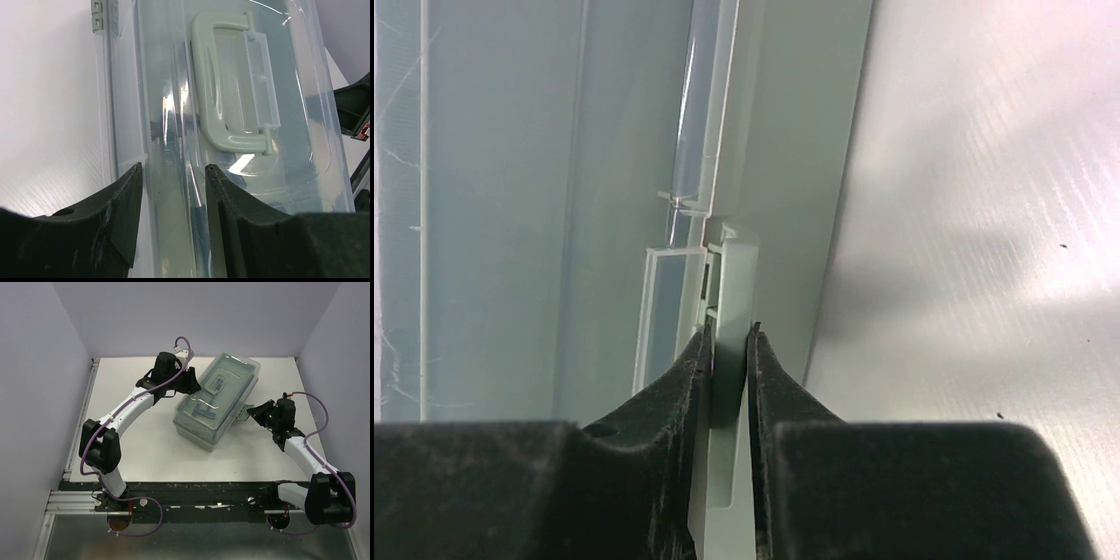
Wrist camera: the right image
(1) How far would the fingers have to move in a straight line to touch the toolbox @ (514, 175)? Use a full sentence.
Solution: The toolbox @ (514, 175) is located 0.092 meters from the end effector's fingertips.
